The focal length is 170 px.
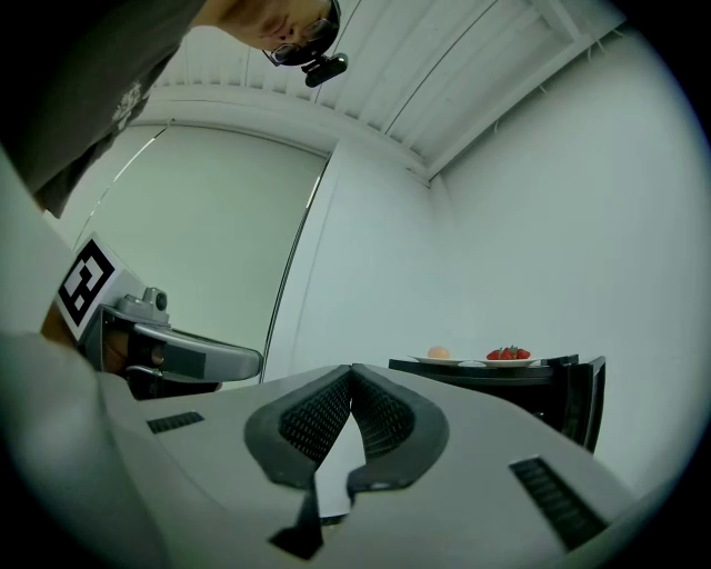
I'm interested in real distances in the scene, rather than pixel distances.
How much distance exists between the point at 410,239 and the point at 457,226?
0.42 metres

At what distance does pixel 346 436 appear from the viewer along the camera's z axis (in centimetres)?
62.2

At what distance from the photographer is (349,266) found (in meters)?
0.87

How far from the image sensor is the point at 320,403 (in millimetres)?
69

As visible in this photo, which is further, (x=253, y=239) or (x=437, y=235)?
(x=437, y=235)

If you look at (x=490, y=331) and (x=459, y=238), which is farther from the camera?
(x=459, y=238)

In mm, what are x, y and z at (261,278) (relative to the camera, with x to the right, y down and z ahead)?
(-538, -40, 884)

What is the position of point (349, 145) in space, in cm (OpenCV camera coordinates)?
(-5.8, -117.8, 117.2)

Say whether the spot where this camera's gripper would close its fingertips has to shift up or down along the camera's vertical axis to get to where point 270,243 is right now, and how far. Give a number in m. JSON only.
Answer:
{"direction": "up", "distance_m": 0.306}

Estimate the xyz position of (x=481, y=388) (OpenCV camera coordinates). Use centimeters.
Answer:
(24.2, 19.9, 25.1)

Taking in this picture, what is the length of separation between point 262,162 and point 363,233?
1.01 metres

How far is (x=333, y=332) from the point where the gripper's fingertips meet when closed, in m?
0.67

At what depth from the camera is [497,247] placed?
0.85 metres

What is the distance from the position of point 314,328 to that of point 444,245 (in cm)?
111.4

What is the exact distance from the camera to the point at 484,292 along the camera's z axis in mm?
879

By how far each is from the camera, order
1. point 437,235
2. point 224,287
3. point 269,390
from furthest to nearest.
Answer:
point 437,235 > point 224,287 > point 269,390

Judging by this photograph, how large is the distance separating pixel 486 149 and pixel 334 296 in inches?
65.15

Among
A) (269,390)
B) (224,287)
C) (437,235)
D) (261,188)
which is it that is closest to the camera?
(269,390)

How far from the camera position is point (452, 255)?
1125mm

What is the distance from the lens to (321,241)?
2.759 feet

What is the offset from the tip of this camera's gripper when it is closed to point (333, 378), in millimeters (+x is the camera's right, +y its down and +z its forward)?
(-5, -3, -23)

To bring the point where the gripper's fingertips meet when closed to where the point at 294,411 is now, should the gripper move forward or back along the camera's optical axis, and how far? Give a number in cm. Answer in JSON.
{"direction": "back", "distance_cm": 5.1}

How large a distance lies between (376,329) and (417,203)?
1.08 metres

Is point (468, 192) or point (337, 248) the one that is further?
point (468, 192)

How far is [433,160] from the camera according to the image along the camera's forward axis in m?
1.32

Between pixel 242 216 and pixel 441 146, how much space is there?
1.79 metres

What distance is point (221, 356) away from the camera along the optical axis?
106mm
